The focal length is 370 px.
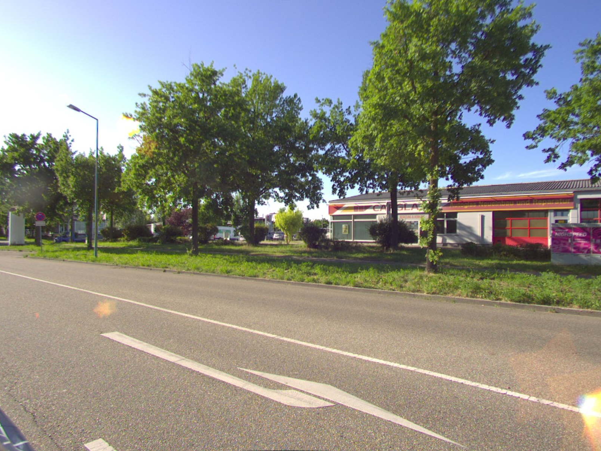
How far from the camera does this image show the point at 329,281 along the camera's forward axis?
11.8 m

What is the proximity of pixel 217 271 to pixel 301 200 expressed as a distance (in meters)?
12.6

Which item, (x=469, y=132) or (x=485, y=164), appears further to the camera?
(x=485, y=164)

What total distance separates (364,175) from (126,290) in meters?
13.1

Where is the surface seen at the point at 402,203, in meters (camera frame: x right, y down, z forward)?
(8.85, -1.90, 32.90)

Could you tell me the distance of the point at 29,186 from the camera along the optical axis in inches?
1326

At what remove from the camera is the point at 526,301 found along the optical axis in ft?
28.8

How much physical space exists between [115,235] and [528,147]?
147 ft

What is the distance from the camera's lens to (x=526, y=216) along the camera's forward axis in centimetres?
2777

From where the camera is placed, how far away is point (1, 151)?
32.1 m

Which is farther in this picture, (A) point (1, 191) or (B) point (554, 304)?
(A) point (1, 191)

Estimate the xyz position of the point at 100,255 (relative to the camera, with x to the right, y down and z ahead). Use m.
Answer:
(-13.32, 1.97, 24.51)

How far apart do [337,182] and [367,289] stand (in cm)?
1424

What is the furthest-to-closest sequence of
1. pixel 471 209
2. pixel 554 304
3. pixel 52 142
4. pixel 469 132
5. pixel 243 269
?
pixel 52 142 → pixel 471 209 → pixel 243 269 → pixel 469 132 → pixel 554 304

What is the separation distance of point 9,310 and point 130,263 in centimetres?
1203

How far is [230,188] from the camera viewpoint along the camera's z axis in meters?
17.4

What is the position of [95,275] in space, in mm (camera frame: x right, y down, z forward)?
(-8156, 1931, 14602)

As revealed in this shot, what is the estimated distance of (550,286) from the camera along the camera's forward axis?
9455 mm

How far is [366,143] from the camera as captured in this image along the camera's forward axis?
13.0 meters

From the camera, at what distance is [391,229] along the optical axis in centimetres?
2244

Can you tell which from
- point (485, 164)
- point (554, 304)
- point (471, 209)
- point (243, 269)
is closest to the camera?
point (554, 304)

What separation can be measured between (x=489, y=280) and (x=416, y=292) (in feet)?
6.58

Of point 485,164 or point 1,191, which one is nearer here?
point 485,164
